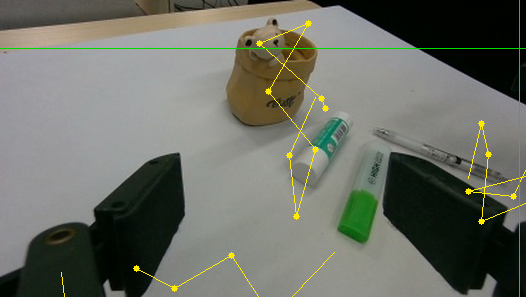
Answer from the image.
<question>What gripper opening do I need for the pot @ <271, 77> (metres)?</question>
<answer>~0.075 metres</answer>
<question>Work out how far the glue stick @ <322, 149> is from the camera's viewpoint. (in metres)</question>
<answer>~0.248 metres</answer>
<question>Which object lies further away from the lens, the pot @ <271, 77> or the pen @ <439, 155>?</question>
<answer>the pen</answer>
